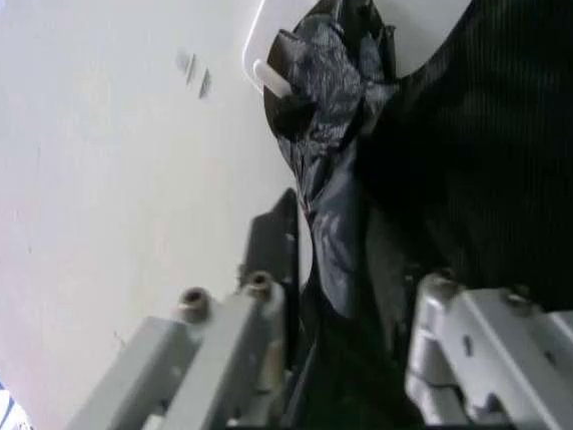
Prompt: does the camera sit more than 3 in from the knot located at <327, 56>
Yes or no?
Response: yes

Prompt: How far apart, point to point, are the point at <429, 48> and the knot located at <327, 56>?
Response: 2.1 in

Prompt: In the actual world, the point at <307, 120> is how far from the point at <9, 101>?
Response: Around 14.9 in, point to point.

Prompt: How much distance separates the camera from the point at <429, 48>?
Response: Maybe 5.9 in.

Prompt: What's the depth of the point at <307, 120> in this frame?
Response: Depth: 5.5 in.

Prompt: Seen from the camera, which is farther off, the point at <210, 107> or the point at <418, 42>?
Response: My answer is the point at <210, 107>.

